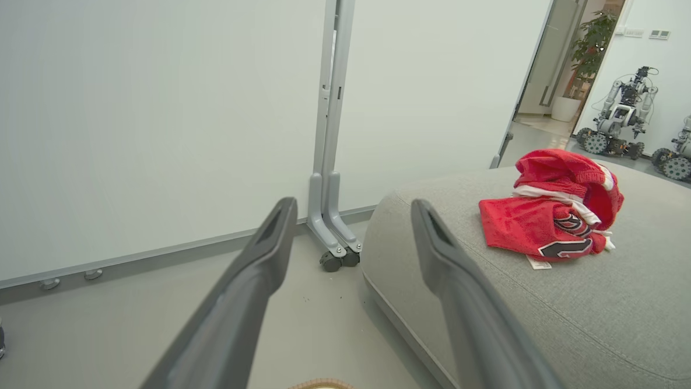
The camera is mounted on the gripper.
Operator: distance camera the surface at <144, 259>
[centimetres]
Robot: 78.1 cm
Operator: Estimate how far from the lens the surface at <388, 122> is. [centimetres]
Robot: 95.2 cm
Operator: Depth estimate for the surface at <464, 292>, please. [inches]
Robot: 2.8 in
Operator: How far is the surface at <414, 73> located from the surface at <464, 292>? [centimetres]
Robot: 97.8 cm
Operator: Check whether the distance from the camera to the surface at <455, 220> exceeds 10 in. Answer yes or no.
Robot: yes
